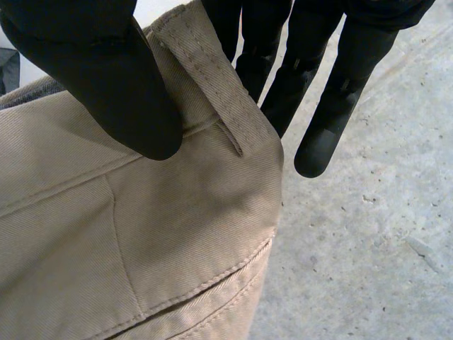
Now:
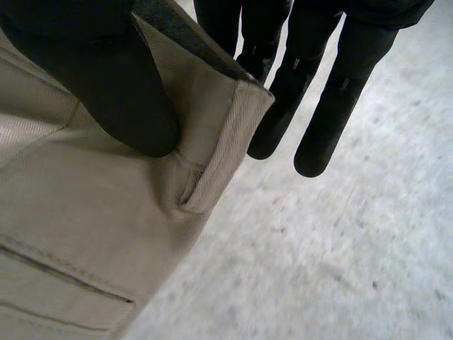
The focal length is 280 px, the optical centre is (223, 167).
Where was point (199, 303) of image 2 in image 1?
[287, 246]
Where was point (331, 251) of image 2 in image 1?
[421, 230]
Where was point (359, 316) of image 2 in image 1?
[435, 293]
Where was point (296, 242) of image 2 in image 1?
[386, 214]
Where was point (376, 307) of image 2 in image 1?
out of view
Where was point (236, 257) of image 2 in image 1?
[324, 216]
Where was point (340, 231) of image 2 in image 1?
[438, 213]
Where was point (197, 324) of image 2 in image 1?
[283, 262]
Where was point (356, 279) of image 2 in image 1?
[442, 261]
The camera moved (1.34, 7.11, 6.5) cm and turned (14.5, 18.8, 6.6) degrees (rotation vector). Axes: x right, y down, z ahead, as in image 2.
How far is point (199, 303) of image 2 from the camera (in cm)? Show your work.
Match in image 1: (287, 246)
Lens distortion: small
Without the rotation = (287, 246) rotated by (-14.5, -18.8, -6.6) degrees = (209, 324)
Disparity in y = 324 - 303 = 21 px
Pixels from centre = 324 - 167 = 157 px
Depth = (focal length * move down - pixels from centre * move ahead) / disparity = (280 * 7.11 - 157 * 6.5) / 21 = (1990.8 - 1020.5) / 21 = 970.3 / 21 = 46.2 cm
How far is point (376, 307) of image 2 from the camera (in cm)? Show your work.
Match in image 1: out of view, so can't triangulate
Depth ~ 46.6 cm
